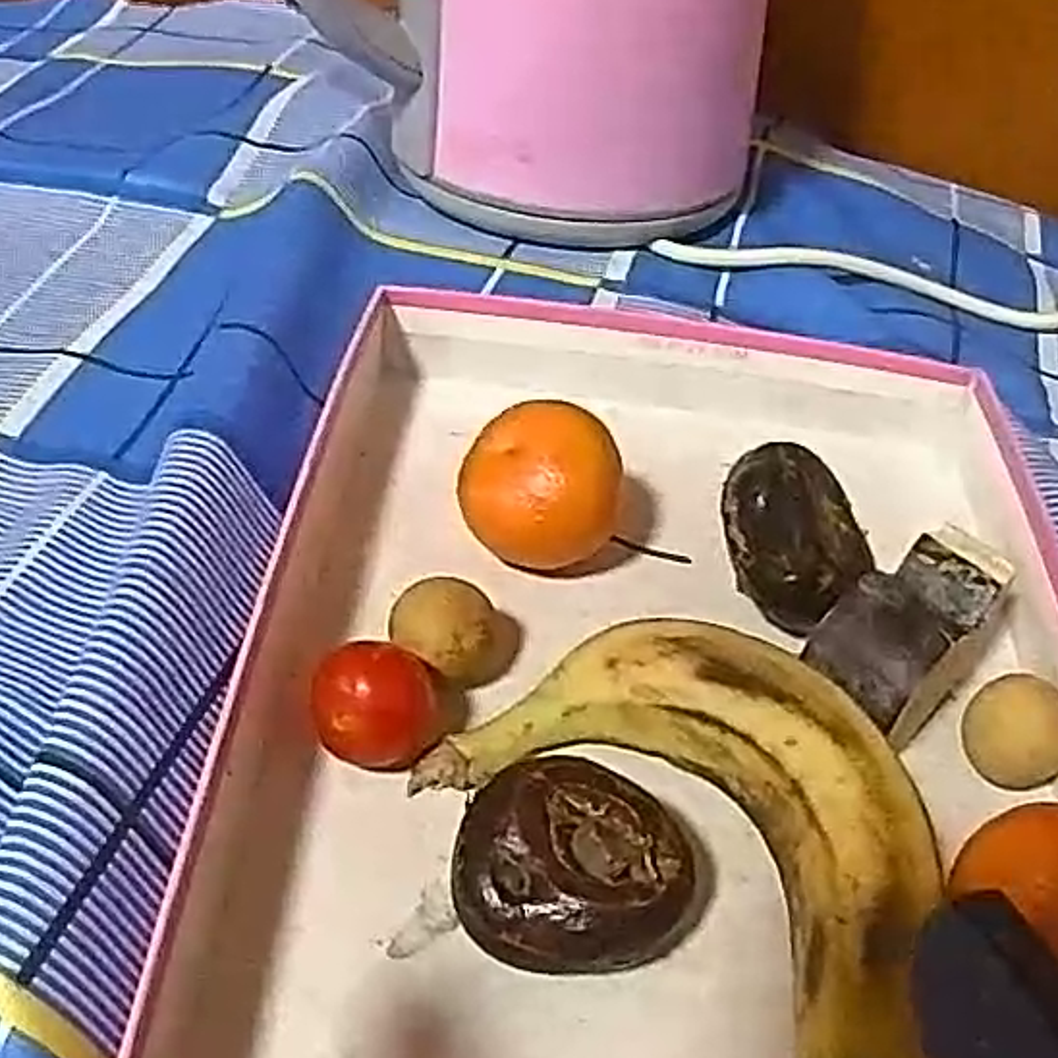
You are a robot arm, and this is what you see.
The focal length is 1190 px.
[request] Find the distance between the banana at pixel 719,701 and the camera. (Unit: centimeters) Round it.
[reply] Approximately 24 cm
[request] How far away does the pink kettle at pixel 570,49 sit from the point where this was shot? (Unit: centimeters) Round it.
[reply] Approximately 38 cm
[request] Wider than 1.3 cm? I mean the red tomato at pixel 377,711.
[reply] Yes
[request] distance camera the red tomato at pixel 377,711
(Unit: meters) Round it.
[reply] Approximately 0.24 m
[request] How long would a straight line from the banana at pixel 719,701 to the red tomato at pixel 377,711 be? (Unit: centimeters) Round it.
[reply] Approximately 7 cm
